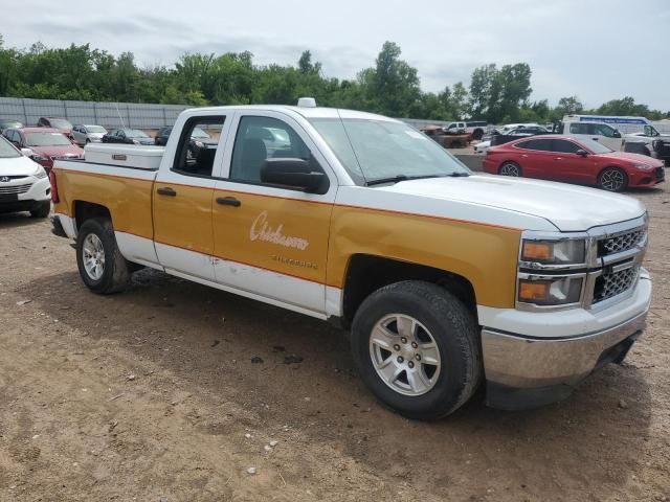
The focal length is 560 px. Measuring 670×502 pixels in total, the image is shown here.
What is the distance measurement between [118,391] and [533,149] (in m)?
14.5

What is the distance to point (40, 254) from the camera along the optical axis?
772 centimetres

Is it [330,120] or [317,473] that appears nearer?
[317,473]

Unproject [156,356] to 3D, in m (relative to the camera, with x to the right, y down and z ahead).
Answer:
(-1.41, 0.83, 4.39)

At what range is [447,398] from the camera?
318 centimetres

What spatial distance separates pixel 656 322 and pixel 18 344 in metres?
5.51

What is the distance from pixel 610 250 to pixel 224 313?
11.4 feet

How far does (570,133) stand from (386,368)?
2268 centimetres

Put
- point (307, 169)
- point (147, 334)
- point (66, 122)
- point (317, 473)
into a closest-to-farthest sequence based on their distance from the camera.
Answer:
1. point (317, 473)
2. point (307, 169)
3. point (147, 334)
4. point (66, 122)

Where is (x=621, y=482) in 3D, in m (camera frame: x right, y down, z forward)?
(1.47, 1.19, 2.87)

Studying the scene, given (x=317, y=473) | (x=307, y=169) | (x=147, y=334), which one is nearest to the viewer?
(x=317, y=473)

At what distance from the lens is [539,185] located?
3896 millimetres

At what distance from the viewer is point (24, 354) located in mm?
4438

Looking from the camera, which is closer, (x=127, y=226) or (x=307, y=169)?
(x=307, y=169)

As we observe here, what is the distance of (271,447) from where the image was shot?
3.19m

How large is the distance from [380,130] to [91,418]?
289cm

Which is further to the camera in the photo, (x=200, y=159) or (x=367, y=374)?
(x=200, y=159)

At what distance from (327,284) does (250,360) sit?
1083 mm

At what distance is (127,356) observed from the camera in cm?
439

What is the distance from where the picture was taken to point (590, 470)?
2.97 metres

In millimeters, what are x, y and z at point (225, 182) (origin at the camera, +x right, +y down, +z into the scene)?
(-844, -529, 4305)

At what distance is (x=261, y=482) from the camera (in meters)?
2.88

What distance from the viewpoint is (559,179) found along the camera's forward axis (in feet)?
50.3
